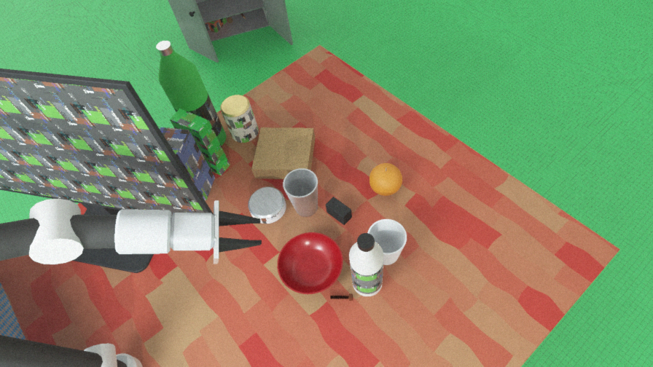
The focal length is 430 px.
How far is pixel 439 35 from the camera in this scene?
8.286 ft

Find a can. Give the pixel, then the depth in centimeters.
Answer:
(240, 119), 106.8 centimeters

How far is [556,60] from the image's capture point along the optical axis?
2.33m

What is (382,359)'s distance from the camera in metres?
0.82

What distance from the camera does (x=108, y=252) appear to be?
0.99 metres

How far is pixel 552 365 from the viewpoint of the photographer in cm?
152.2

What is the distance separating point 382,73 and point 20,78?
2014mm

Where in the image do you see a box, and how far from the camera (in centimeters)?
(283, 151), 106.6 centimeters

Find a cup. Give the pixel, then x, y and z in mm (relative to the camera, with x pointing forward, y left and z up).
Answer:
(389,239), at (939, -137, -121)

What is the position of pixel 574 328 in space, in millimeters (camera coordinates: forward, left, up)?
(1581, -907, -531)

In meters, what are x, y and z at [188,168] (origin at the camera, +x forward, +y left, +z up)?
(0.952, 0.304, 0.033)

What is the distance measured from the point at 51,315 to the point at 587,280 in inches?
44.09

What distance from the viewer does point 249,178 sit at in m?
1.08

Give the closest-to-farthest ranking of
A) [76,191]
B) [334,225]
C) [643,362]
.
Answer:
[76,191] < [334,225] < [643,362]

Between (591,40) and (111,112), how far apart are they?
2.60 metres

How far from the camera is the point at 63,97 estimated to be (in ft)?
1.93

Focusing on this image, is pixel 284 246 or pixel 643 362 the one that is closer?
pixel 284 246

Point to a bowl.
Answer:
(310, 263)

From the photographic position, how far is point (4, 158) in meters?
0.80

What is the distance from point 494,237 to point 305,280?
1.371 feet

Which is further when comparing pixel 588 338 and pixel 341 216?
pixel 588 338
